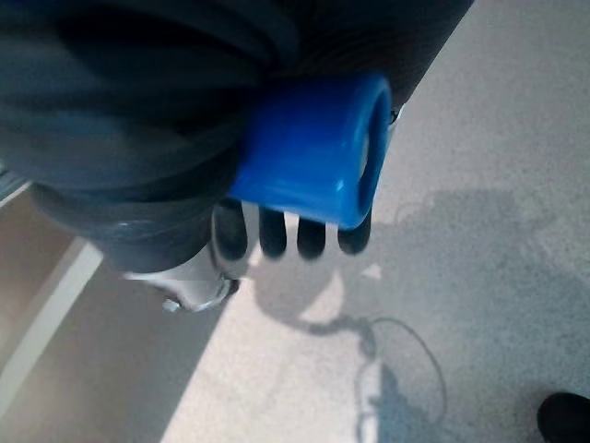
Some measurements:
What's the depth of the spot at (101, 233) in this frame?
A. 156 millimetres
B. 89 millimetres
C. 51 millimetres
B.
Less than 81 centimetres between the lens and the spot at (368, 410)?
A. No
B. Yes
B.
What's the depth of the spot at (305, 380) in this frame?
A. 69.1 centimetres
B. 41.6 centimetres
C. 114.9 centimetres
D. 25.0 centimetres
B.
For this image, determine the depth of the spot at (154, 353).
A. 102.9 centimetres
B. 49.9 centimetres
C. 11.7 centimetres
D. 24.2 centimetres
B.
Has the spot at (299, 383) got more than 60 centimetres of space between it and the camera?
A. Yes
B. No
B.
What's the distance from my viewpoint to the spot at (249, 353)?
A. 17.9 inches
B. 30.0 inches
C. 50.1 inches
A.
